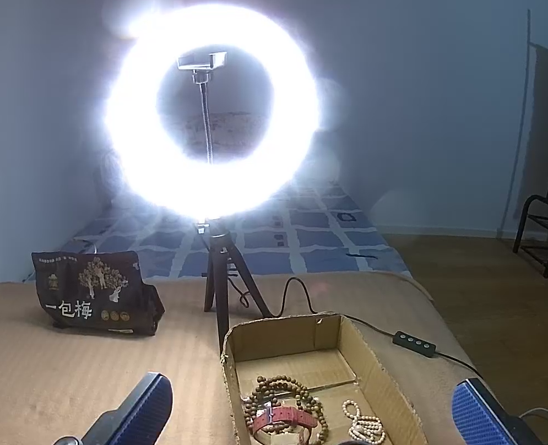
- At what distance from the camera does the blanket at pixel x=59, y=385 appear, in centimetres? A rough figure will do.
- Looks like 38 cm.
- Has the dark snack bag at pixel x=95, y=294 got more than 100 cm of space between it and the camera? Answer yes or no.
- No
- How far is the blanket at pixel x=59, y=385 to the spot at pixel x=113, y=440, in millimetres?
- 455 mm or so.
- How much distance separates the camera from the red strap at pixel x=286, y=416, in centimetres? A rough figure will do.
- 28 cm, roughly.
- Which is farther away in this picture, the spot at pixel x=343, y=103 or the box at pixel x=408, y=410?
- My answer is the spot at pixel x=343, y=103.
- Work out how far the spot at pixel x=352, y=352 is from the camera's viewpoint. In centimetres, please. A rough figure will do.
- Around 42 cm.
